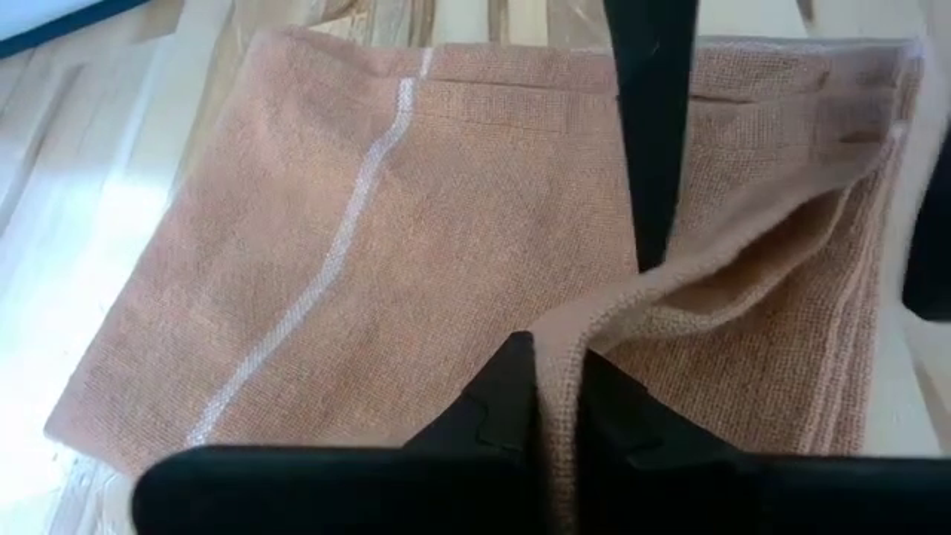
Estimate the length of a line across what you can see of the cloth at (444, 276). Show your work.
Physical size ~ 27.9 cm
Edges: (136, 269), (877, 286)
Size in the image = sqrt((877 - 136)**2 + (286 - 269)**2) = 741 px
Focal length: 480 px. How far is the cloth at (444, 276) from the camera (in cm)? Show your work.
Distance = focal length * physical size / size in the image = 480 * 27.9 / 741 = 18.1 cm
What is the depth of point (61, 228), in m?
0.25
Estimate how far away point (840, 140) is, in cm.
15.0
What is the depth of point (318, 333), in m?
0.18
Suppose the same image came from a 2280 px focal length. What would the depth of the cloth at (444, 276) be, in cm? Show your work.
Distance = focal length * physical size / size in the image = 2280 * 27.9 / 741 = 85.8 cm
